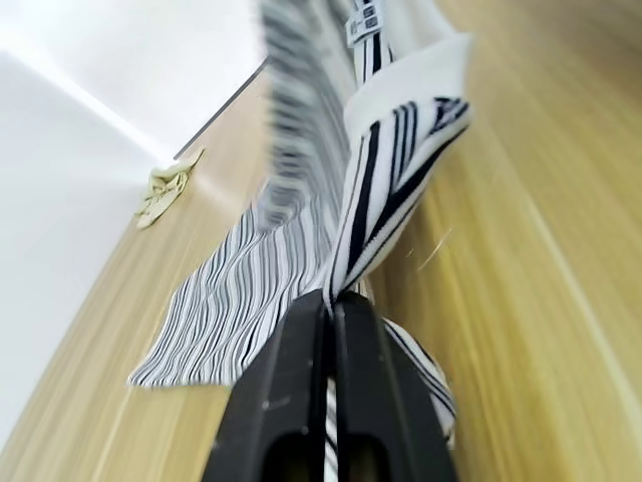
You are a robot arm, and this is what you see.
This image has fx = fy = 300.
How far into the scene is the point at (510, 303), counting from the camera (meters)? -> 0.145 m
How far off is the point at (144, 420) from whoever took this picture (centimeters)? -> 29.2 cm
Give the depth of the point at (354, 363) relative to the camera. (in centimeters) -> 6.5 cm
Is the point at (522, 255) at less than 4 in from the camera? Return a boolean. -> false
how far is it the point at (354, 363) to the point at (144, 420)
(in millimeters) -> 317 mm
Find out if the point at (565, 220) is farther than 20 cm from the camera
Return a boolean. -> false
